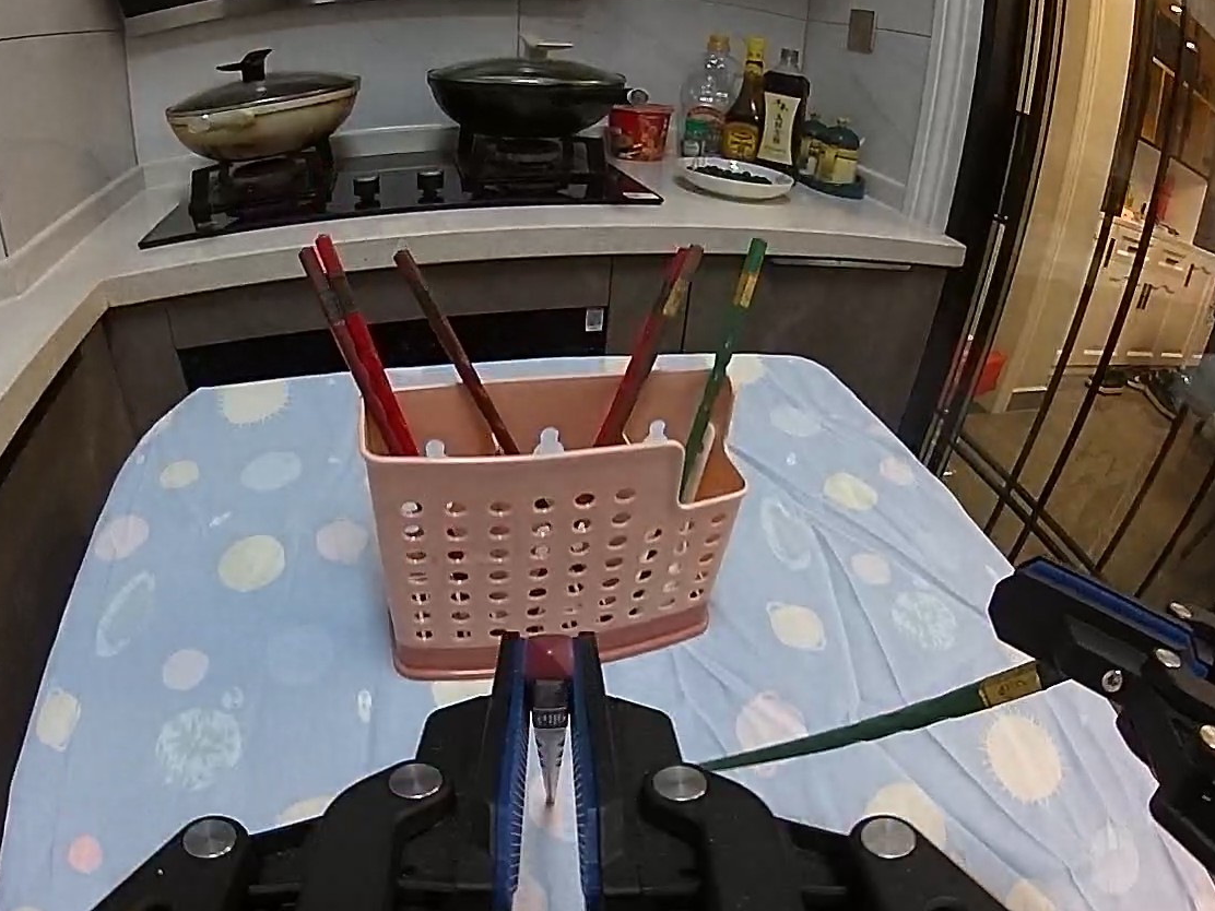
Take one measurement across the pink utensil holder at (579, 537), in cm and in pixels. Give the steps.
Real size ≈ 17.9 cm
Edge pixels: (377, 540), (743, 495)
Size in pixels = √((743 − 377)² + (540 − 495)²) = 369 px
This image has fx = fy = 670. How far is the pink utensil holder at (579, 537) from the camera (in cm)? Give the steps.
Depth = focal length × real size ÷ size in pixels = 670 × 17.9 ÷ 369 = 32.5 cm
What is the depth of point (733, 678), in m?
0.362
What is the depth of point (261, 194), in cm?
91.5
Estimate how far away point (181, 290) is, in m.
0.735
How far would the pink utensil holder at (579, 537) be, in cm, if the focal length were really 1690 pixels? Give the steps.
Depth = focal length × real size ÷ size in pixels = 1690 × 17.9 ÷ 369 = 82.0 cm
